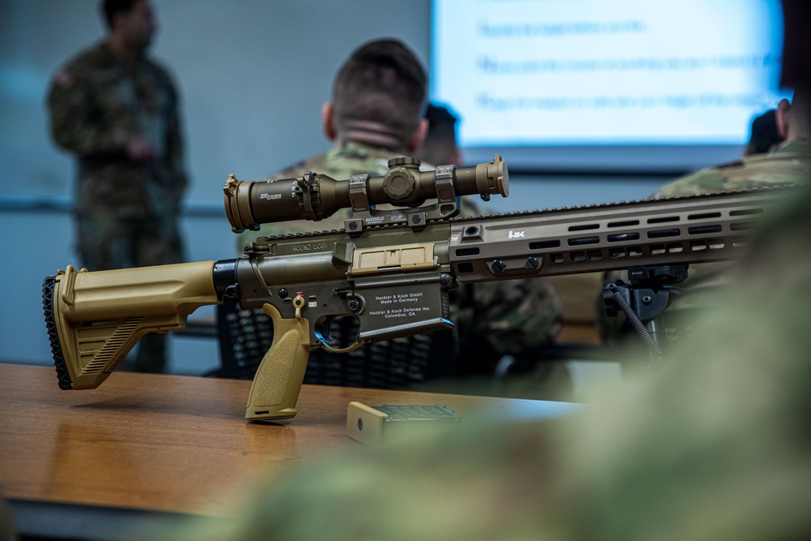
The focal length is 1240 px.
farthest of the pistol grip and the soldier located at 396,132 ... soldier
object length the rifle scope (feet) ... 1.1
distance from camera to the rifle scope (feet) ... 4.7
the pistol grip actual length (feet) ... 0.4
